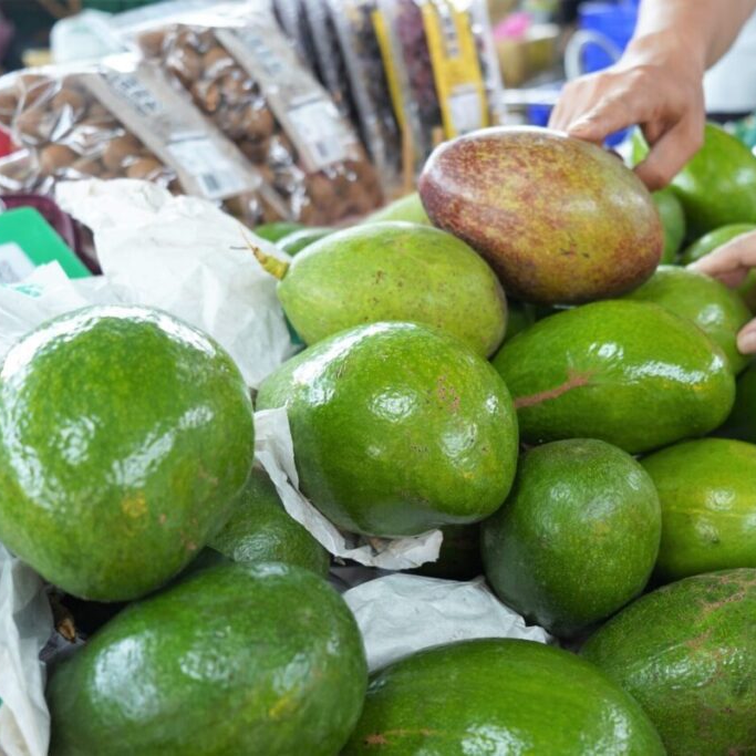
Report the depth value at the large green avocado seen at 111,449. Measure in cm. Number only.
45.5
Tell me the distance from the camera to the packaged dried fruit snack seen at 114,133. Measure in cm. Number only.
96.5
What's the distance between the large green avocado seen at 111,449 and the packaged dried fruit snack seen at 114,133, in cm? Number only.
57.3
